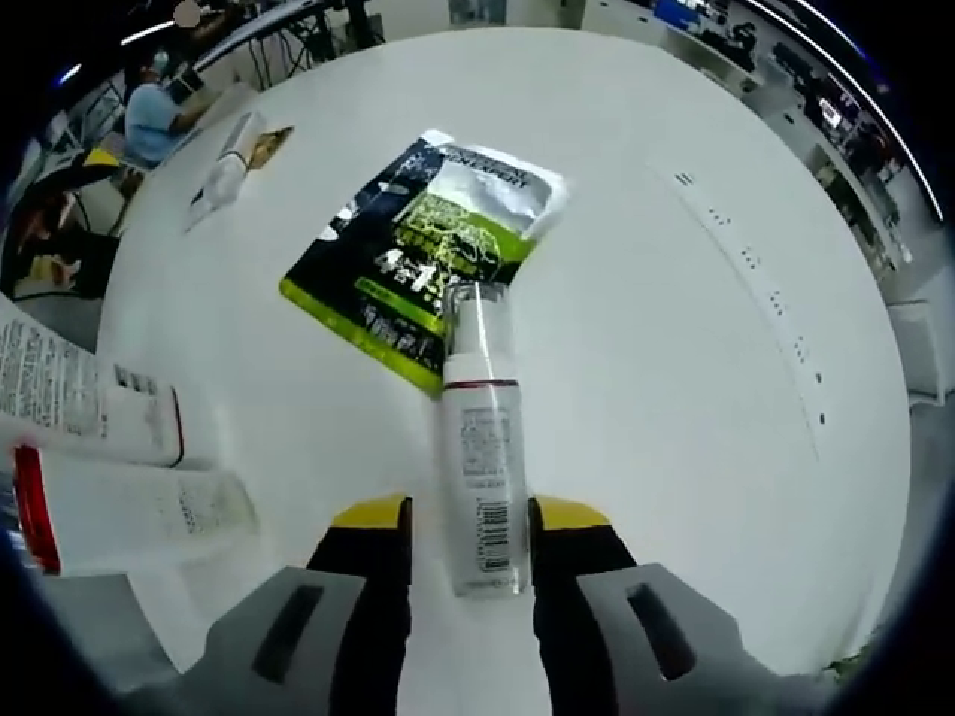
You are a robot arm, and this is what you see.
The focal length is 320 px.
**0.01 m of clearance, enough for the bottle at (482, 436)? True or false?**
False

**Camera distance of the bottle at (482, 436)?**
~0.105 m

